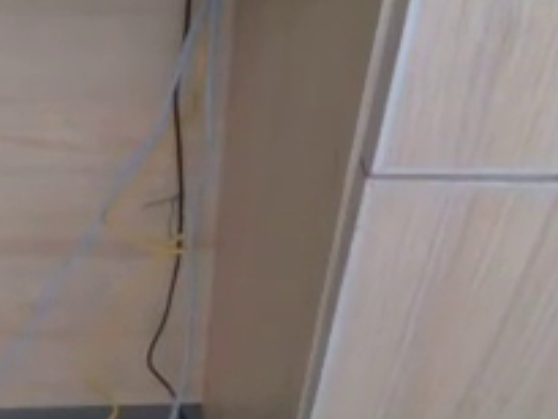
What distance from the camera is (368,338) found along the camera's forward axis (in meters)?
0.495

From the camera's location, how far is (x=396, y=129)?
406mm

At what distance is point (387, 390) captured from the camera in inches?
20.74

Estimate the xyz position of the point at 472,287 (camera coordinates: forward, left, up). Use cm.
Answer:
(47.9, -10.0, -4.2)

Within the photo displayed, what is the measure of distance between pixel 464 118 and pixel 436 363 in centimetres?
16.8

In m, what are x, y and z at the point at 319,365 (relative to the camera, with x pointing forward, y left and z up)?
(0.510, -0.022, -0.090)

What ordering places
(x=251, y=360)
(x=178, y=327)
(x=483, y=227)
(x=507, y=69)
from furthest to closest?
(x=178, y=327), (x=251, y=360), (x=483, y=227), (x=507, y=69)

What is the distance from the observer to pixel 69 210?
3.303 feet

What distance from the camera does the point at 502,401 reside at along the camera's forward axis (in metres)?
0.548

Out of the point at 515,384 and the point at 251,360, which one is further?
the point at 251,360

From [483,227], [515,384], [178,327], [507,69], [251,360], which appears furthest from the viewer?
[178,327]

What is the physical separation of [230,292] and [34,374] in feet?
1.392

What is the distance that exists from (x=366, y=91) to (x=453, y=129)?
4.3cm

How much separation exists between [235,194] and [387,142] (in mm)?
430

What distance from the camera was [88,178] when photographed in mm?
983

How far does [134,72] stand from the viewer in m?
0.907

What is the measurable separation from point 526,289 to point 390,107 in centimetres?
14.9

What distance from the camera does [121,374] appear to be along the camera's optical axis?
118.7 cm

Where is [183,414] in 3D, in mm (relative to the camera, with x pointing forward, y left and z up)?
(1202, 130, -280)

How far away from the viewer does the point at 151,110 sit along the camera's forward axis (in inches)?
36.85

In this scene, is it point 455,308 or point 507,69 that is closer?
point 507,69

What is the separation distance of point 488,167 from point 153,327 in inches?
30.54
